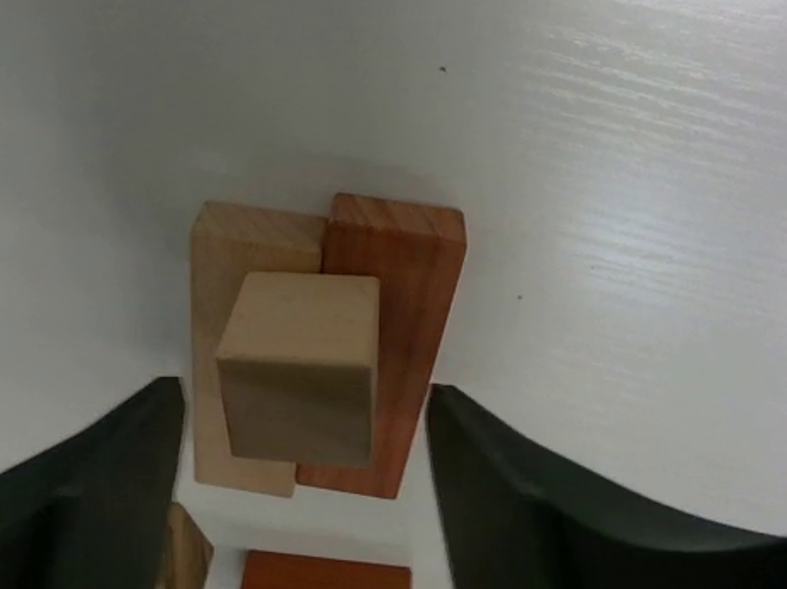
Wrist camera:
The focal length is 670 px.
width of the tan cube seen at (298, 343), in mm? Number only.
30
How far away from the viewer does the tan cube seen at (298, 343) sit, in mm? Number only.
128
